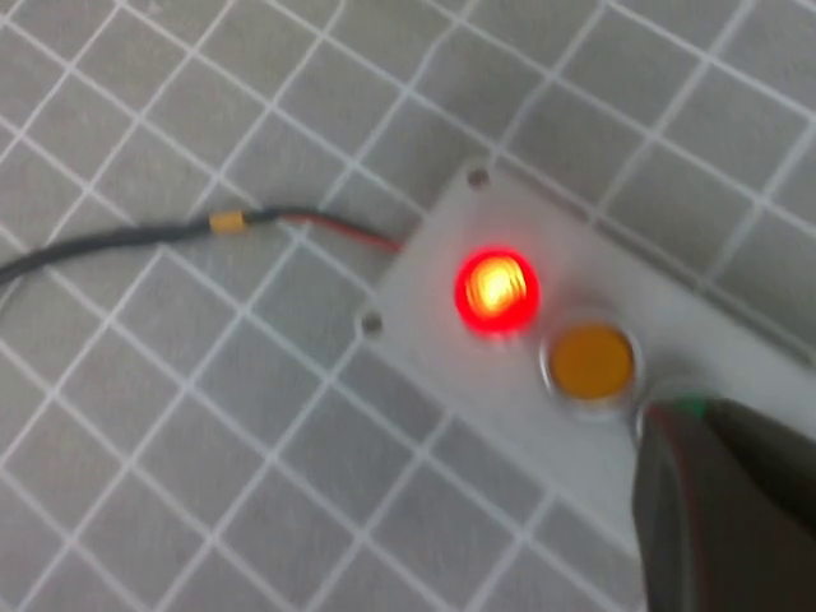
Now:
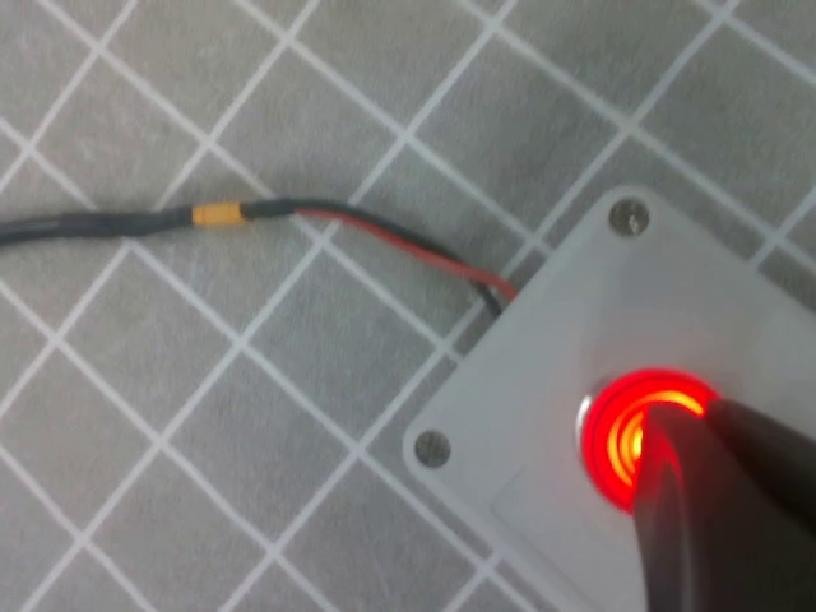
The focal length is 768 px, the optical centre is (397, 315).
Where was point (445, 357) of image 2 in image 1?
hidden
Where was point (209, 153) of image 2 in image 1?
[219, 184]
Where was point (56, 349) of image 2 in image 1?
[109, 327]
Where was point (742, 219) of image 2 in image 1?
[575, 202]
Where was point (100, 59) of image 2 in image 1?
[140, 126]
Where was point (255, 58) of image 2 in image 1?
[249, 120]
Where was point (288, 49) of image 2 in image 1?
[272, 112]
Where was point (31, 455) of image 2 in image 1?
[90, 405]
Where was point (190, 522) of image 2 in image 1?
[210, 440]
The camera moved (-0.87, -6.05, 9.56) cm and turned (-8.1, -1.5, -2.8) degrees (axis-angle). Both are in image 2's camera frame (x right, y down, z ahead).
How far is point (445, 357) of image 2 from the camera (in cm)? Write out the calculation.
Match in image 1: hidden, so can't triangulate
Depth ≈ 22.3 cm
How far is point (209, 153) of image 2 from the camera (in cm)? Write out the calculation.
Match in image 1: (219, 184)
Lens distortion: small
Corrected for the turn = (219, 184) rotated by (8.1, 1.5, 2.8) degrees = (244, 61)
Disparity in y = 61 - 153 = -92 px
Pixels from centre = 61 - 315 = -254 px
Depth = (focal length * move down - pixels from centre * move ahead) / disparity = (768 * (-6.05) - (-254) * 9.56) / (-92) = (-4646.4 - (-2428.24)) / (-92) = -2218.16 / (-92) = 24.1 cm
